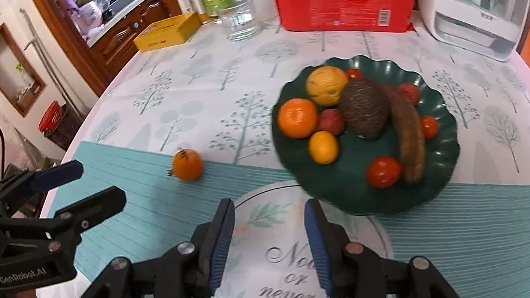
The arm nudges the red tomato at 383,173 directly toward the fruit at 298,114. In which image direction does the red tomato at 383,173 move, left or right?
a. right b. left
b.
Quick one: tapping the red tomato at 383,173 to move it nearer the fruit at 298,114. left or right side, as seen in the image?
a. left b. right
b.
